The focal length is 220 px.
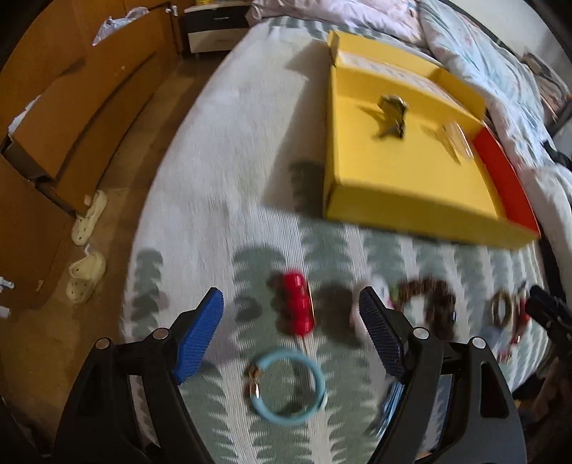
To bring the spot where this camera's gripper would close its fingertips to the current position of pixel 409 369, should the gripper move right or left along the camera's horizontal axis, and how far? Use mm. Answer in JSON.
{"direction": "right", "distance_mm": 42}

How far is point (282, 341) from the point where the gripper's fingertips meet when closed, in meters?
0.061

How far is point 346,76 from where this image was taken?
0.277 meters

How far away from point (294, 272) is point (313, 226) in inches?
2.07

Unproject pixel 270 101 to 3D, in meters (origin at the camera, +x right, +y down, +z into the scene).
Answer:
(-0.024, -0.187, 0.274)

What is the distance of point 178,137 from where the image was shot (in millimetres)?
264

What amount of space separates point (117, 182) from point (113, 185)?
22mm

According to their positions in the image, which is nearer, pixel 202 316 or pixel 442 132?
pixel 202 316

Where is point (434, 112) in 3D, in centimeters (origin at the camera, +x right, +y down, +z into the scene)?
(26.3, -21.6, 28.7)

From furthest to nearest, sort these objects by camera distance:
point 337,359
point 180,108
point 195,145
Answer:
1. point 180,108
2. point 195,145
3. point 337,359

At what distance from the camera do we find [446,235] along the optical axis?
0.640 ft

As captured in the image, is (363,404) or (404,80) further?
(404,80)

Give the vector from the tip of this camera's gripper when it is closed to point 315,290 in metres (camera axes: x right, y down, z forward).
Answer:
(0.024, 0.014, 0.053)

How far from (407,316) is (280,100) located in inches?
12.31

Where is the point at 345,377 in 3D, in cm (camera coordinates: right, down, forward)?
(5.0, 12.3, 15.3)

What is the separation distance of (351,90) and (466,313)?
362 millimetres

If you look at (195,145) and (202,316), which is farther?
(195,145)

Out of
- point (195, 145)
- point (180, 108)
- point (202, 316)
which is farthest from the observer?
point (180, 108)

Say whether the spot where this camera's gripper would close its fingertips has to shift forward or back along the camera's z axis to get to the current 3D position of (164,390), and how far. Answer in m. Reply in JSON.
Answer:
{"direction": "back", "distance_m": 0.085}

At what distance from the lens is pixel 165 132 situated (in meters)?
0.810

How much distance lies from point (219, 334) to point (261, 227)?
10.1cm

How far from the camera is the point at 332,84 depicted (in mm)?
231

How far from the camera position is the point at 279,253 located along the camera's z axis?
191 mm

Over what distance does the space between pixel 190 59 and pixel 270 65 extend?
4.444ft

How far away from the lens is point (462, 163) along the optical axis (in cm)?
25.8

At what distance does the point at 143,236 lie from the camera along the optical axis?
21.0 centimetres

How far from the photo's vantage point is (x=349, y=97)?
0.308 m
